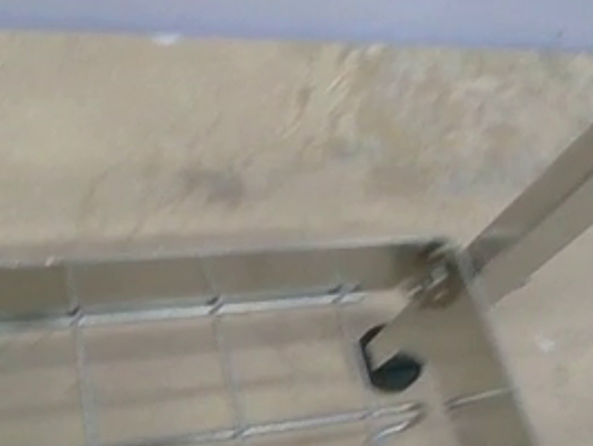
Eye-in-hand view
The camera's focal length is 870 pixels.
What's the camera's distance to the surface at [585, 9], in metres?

It's roughly 0.411 m from the lens.

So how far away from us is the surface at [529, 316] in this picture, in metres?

It's roughly 0.335 m from the lens.

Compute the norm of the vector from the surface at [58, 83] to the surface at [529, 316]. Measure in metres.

They're about 0.196 m apart.

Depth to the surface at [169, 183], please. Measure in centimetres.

Its depth is about 31.0 cm.

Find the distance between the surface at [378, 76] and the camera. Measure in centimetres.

Roughly 37.6 cm.

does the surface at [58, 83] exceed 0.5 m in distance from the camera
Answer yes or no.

no

